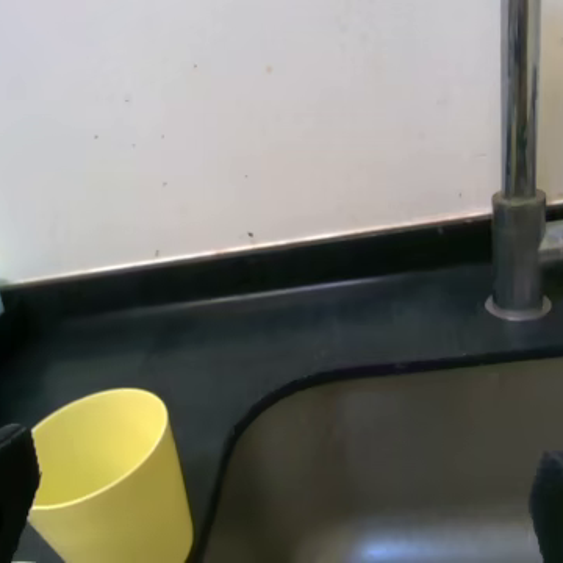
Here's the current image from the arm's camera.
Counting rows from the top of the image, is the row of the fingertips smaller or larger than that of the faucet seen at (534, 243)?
larger

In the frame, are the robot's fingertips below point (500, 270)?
yes

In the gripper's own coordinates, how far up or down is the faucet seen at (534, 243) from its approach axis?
down: 7.5 centimeters

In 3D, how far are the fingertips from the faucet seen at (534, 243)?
~34.3 centimeters

